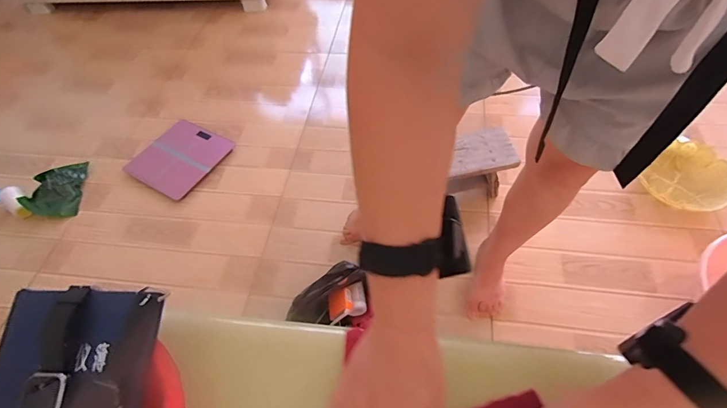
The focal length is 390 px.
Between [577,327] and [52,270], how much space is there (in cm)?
134.8

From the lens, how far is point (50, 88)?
1.539 meters

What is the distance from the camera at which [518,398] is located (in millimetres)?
330

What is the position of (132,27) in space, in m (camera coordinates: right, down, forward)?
(-0.977, -0.750, 1.690)

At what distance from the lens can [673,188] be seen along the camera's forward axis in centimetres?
106.3

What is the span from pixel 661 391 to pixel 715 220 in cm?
113.2

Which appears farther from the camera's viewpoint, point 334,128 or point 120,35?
point 120,35

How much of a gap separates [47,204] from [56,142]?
31.0 centimetres

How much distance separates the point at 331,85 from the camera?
143.3 centimetres

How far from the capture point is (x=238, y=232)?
1.101m

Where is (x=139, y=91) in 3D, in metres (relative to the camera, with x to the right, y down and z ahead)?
(-0.838, -0.424, 1.493)

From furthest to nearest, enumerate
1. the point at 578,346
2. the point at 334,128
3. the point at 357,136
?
1. the point at 334,128
2. the point at 578,346
3. the point at 357,136

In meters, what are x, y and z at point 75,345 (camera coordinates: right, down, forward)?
(-0.234, 0.115, 0.329)

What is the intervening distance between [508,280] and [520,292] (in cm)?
4.0

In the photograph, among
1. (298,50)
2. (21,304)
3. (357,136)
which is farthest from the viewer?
(298,50)

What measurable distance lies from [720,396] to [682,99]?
0.301 m

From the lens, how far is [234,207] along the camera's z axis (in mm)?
1152

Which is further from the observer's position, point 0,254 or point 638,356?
point 0,254

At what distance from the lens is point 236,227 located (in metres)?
1.114

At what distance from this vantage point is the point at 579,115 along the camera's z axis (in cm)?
51.1

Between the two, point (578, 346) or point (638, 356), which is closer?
point (638, 356)

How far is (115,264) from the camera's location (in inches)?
42.81

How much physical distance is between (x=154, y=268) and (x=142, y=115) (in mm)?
657
